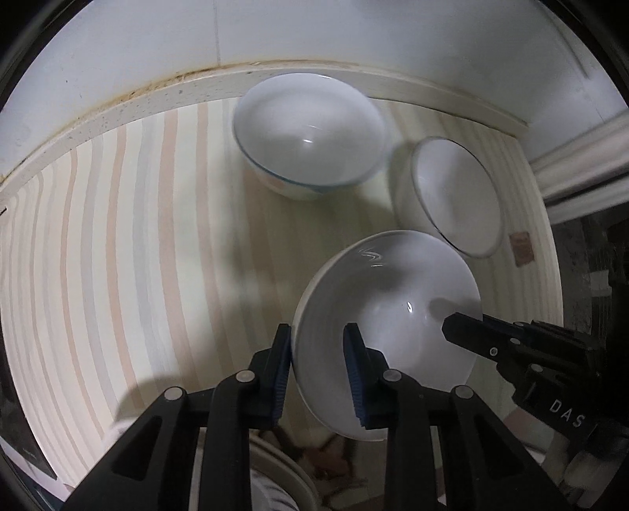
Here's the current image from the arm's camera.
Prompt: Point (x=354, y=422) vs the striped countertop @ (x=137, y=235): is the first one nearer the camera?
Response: Yep.

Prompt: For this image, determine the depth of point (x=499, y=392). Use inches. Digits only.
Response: 9.2

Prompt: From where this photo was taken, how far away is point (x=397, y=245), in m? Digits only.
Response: 0.123

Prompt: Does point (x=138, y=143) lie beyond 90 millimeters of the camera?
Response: Yep.

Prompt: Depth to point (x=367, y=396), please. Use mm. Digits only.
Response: 68

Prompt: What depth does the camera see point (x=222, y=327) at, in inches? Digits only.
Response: 7.1

